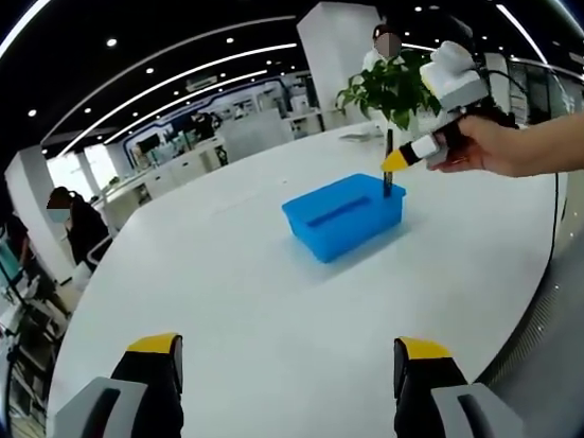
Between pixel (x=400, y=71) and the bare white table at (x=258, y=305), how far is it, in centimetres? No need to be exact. 74 cm
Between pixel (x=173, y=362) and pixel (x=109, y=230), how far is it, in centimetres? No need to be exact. 195 cm
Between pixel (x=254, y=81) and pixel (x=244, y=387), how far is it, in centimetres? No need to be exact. 549 cm
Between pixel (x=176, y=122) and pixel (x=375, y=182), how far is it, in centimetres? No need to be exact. 530 cm
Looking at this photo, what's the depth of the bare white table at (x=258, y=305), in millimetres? 270 mm
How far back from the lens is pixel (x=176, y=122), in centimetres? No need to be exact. 432 cm
